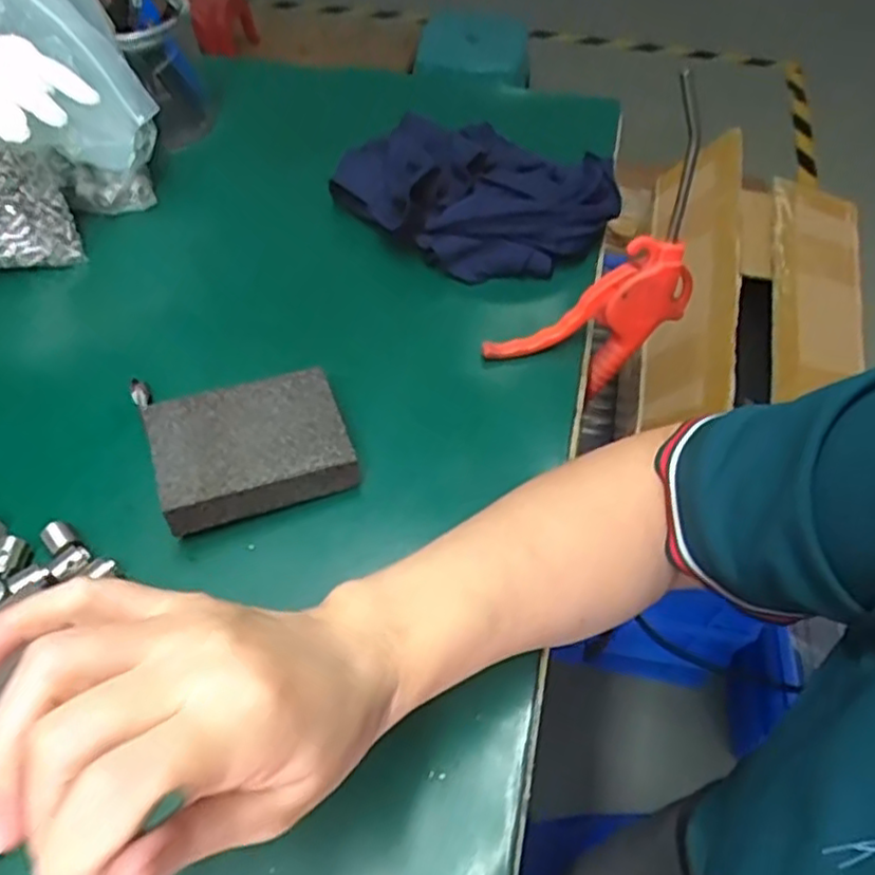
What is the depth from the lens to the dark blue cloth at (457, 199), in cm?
49.8
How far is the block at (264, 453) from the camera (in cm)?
38.7
